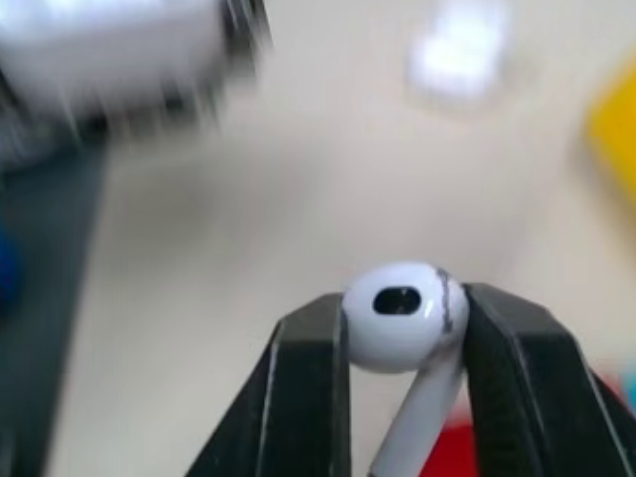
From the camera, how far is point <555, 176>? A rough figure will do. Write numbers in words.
Thirty-two centimetres
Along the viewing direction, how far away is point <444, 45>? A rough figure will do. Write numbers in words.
Forty-one centimetres
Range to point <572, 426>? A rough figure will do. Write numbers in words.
Seven centimetres
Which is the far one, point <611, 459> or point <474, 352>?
Point <474, 352>
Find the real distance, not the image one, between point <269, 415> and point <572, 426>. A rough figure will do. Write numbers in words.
Three centimetres
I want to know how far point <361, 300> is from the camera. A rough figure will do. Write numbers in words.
Ten centimetres
